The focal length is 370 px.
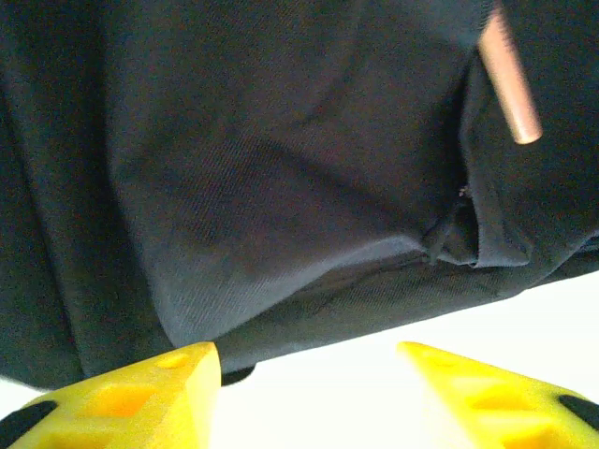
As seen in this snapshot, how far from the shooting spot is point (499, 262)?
183 mm

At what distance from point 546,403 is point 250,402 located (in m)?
0.201

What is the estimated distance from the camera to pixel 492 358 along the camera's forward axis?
313mm

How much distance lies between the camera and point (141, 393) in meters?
0.072

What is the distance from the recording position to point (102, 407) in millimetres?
68

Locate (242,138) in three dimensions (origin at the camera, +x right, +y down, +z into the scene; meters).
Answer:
(-0.021, -0.031, 0.134)

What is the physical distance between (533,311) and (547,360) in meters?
0.061

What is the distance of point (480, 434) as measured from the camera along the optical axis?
54 millimetres

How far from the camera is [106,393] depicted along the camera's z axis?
6.9 centimetres

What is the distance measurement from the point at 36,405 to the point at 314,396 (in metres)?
0.210

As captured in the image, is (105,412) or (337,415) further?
(337,415)

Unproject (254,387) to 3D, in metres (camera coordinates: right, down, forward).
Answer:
(-0.029, 0.102, 0.229)

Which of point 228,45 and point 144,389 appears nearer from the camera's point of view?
point 144,389

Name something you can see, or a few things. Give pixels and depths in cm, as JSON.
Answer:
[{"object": "white table", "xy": [562, 310], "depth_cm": 33.9}, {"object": "thin copper-coloured stick", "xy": [510, 84], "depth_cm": 16.3}]

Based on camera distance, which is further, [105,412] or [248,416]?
[248,416]

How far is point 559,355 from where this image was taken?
1.151 ft

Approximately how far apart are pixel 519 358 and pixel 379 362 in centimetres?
15.5

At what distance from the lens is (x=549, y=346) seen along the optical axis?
0.342 meters
